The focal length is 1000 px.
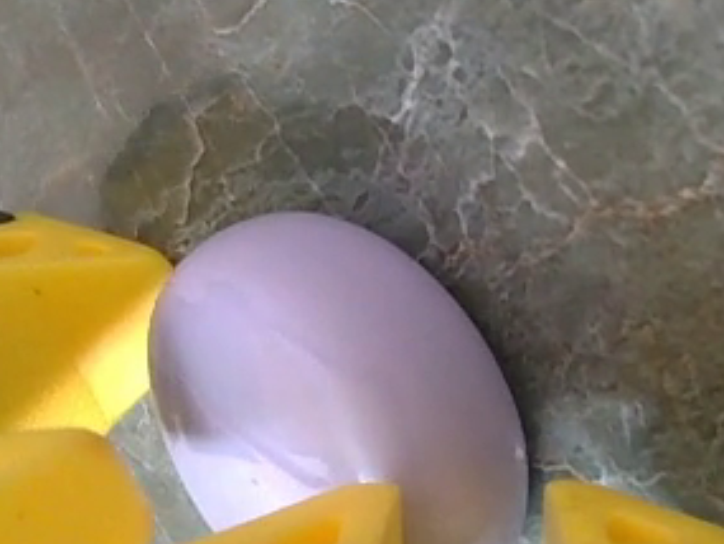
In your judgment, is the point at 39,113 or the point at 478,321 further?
the point at 39,113

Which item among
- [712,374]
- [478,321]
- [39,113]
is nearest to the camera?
[712,374]

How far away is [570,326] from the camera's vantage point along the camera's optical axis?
0.097 meters

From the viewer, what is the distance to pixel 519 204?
0.095 m

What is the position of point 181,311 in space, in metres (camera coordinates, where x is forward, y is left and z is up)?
(0.114, 0.020, -0.004)

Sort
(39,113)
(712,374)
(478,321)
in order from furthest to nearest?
1. (39,113)
2. (478,321)
3. (712,374)

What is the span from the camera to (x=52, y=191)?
17.8cm

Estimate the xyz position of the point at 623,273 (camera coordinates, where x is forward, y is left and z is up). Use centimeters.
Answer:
(8.9, -2.4, 0.0)

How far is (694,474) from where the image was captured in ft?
0.303

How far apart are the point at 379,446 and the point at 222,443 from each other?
0.023m

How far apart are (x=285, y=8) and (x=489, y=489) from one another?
0.182ft

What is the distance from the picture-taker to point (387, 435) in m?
0.096

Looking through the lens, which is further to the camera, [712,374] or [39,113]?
[39,113]

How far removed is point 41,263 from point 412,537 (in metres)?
0.073

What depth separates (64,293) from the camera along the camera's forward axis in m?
0.145

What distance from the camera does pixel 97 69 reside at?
148mm

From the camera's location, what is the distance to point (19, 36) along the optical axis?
16.3 cm

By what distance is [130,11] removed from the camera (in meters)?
0.134

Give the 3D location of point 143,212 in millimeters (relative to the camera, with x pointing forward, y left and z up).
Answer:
(155, 33, 9)

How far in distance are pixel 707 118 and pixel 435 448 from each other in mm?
41

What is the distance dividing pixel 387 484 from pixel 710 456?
0.030m

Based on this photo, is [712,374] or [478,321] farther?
[478,321]

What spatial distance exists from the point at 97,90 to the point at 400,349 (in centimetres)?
7.7
